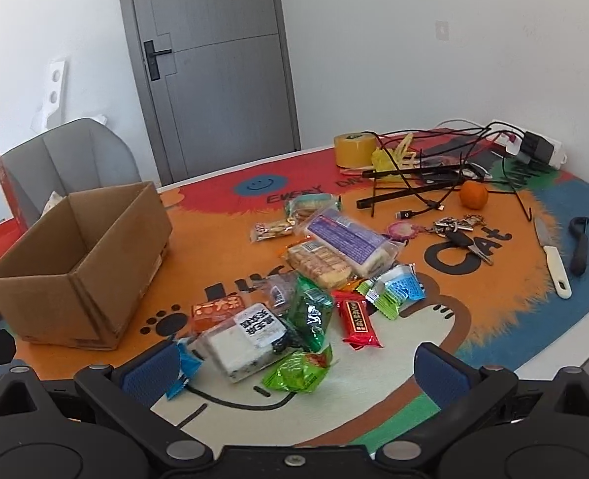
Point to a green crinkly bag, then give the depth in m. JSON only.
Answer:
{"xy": [297, 372], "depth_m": 0.255}

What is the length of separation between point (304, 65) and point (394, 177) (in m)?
1.461

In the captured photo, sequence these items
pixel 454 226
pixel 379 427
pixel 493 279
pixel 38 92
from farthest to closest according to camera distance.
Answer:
1. pixel 38 92
2. pixel 454 226
3. pixel 493 279
4. pixel 379 427

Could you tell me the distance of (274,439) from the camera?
235mm

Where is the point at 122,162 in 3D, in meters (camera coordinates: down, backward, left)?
(-0.239, -1.025, 0.526)

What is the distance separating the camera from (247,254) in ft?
1.471

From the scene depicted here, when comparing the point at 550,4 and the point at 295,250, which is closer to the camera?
the point at 295,250

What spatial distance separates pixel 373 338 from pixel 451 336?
7.2 centimetres

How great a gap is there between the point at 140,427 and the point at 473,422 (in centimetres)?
6.7

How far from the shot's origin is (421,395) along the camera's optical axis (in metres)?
0.249

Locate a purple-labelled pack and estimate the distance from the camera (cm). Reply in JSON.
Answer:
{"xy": [346, 238], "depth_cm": 39.4}

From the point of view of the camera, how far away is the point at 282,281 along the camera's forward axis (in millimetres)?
353

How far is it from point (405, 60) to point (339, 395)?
103.9cm

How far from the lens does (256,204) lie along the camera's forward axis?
0.568 metres

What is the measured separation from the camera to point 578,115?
0.511 m

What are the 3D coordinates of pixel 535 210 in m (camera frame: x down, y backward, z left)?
(-0.046, -0.453, -0.351)

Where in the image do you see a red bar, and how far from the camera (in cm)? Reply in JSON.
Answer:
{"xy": [359, 319], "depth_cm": 30.5}

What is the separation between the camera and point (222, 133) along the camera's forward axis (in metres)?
2.053

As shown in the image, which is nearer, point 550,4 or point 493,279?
point 493,279

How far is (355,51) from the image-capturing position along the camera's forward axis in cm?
125.4
